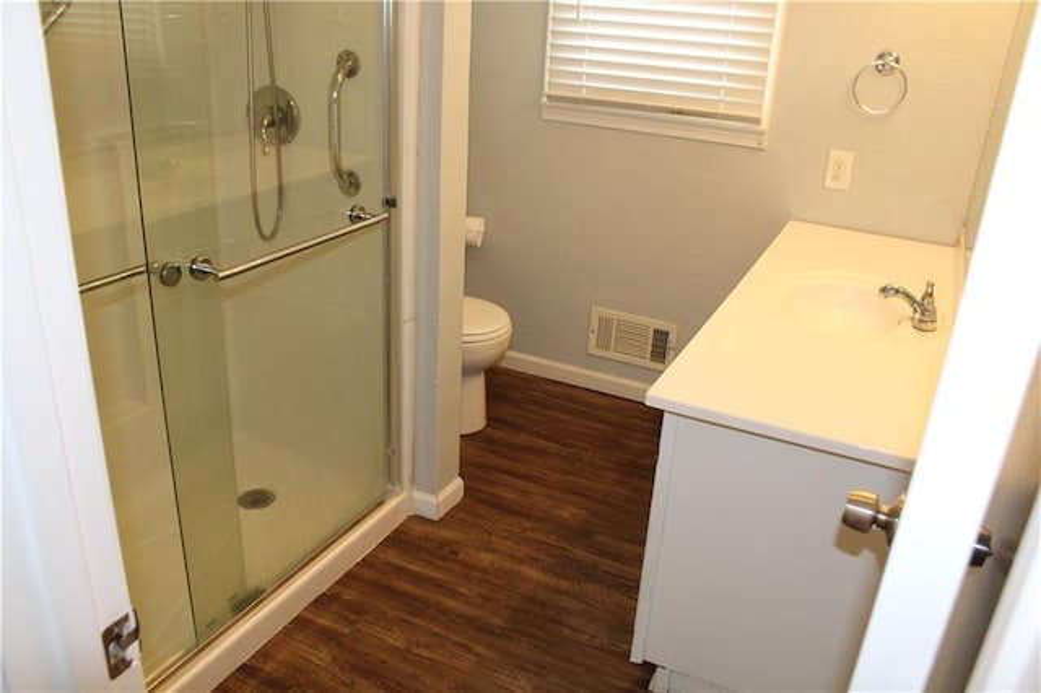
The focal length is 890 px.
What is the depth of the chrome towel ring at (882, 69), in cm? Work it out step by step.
Opposite edges: (880, 51), (880, 116)
True size ≈ 20.7 cm
Apparent size = 116 - 51 = 65 px
Depth = focal length * true size / apparent size = 890 * 20.7 / 65 = 283.4 cm
